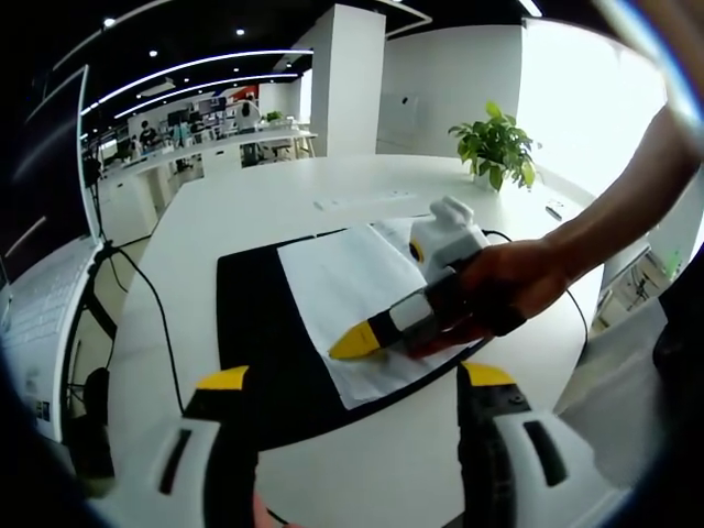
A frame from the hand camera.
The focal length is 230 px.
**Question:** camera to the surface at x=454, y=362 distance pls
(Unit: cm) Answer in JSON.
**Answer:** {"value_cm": 23.0}

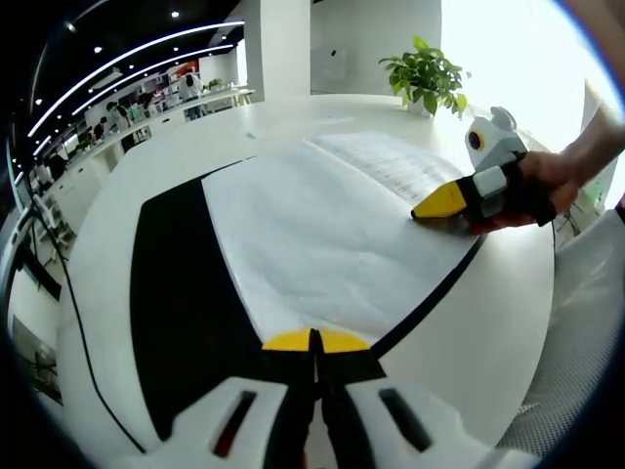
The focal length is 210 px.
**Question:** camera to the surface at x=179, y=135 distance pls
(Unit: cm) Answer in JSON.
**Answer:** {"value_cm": 52.8}

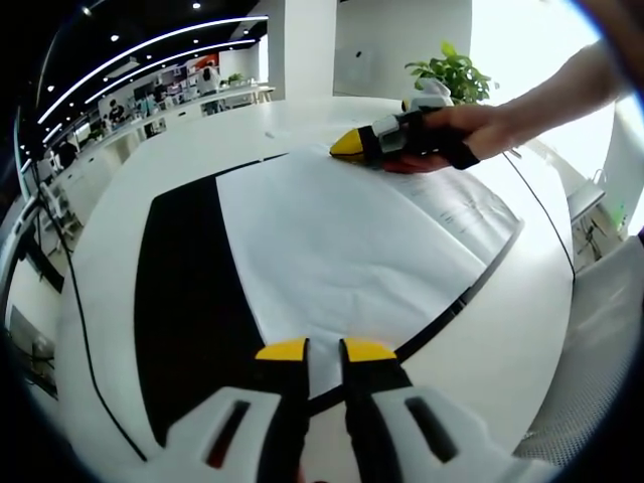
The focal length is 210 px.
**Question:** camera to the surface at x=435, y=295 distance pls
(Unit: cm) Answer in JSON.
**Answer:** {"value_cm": 14.2}

